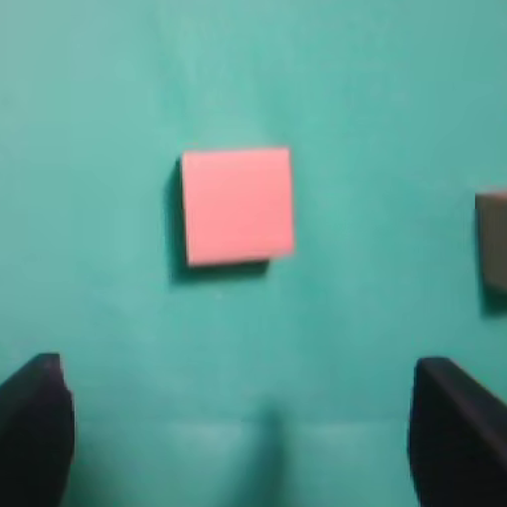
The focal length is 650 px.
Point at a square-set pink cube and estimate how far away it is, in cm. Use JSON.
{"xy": [236, 190], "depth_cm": 18.3}
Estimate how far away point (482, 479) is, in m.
0.089
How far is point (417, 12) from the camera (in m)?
0.211
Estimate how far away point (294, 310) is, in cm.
21.3
